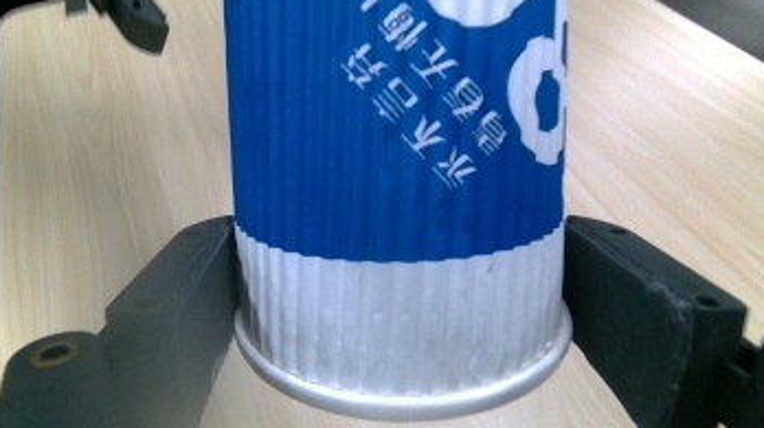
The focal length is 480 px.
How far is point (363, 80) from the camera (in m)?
0.064
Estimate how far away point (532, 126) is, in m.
0.068
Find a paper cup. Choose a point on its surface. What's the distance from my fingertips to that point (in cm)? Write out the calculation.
Where the fingertips would meet: at (392, 244), depth ≈ 11.2 cm
Paper cup: at (396, 49), depth ≈ 6.2 cm
Ahead = object depth − fingertip depth = 6.2 − 11.2 = -5.0 cm
Right of the fingertips ≈ -0.3 cm
Down from the fingertips ≈ -2.8 cm
Total distance = √(ahead² + right² + down²) = √((-5.0)² + (-0.3)² + (-2.8)²) = 5.7 cm
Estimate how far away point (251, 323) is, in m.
0.083
